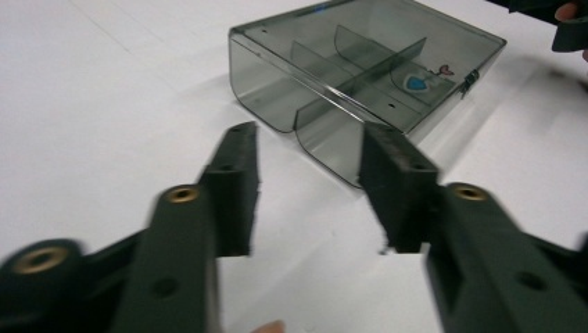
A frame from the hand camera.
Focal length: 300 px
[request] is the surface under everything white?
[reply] yes, the surface is white.
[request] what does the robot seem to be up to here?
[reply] it looks like it's working with a clear organizer, maybe to put small trinkets in or take them out, though the photo alone doesn't make it certain.
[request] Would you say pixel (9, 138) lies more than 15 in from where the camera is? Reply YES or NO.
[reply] NO
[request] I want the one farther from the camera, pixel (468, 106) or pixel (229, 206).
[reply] The more distant is pixel (468, 106).
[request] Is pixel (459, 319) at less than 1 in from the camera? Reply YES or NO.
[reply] NO
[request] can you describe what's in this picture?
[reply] a dark gripper is open over a white surface, with a see-through grey divided box ahead of it that has a small blue trinket inside.
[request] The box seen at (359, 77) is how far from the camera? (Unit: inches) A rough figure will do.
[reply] That's 8 in.
